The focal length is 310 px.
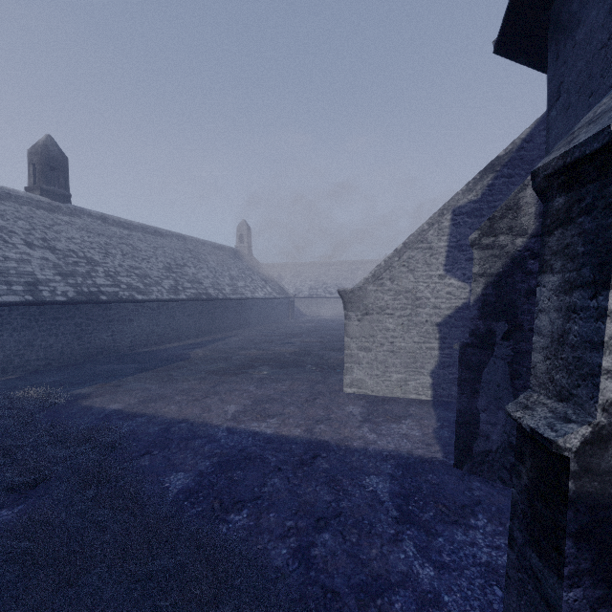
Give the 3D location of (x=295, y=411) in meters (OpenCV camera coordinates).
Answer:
(-0.29, 2.83, 8.19)

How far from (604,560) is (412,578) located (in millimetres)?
2184

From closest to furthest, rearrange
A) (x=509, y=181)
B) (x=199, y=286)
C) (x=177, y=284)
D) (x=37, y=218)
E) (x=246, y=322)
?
(x=509, y=181) → (x=37, y=218) → (x=177, y=284) → (x=199, y=286) → (x=246, y=322)

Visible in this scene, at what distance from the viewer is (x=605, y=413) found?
1838mm

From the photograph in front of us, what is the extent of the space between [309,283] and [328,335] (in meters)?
27.1

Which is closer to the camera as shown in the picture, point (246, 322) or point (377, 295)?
point (377, 295)

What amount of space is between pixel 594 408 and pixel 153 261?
24.1 m

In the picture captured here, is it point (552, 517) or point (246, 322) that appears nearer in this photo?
point (552, 517)

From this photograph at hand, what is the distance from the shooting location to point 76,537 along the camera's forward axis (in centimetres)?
342

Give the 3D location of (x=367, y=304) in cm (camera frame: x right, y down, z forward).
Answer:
(191, -4, 945)

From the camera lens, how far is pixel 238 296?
2742 centimetres

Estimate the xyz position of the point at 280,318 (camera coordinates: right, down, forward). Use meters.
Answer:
(-3.03, 1.54, 36.53)

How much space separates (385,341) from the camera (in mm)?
9352

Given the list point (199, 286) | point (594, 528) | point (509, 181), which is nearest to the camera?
point (594, 528)

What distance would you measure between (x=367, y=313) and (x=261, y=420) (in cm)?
440

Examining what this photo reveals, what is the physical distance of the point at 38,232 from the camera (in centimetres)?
1600

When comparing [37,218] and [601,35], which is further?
[37,218]

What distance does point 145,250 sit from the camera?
892 inches

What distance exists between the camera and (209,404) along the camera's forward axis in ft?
28.6

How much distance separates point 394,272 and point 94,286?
587 inches

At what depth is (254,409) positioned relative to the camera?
833cm

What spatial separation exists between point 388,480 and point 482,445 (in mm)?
1705

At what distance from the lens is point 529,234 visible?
466cm
